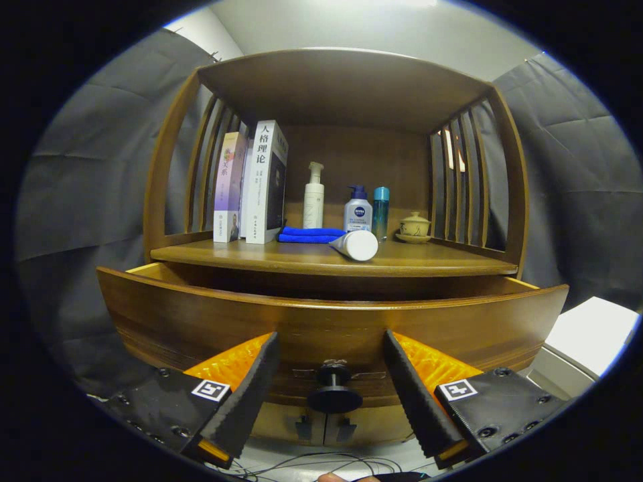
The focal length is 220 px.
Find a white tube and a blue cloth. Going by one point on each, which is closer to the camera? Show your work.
White tube: at (355, 243), depth ≈ 24.8 cm
Blue cloth: at (317, 231), depth ≈ 41.4 cm
Compare the depths: 24.8 < 41.4
Closer: white tube
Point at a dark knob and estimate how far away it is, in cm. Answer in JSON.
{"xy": [335, 399], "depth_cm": 10.3}
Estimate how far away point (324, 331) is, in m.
0.140
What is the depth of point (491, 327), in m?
0.145
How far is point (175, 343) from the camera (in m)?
0.140
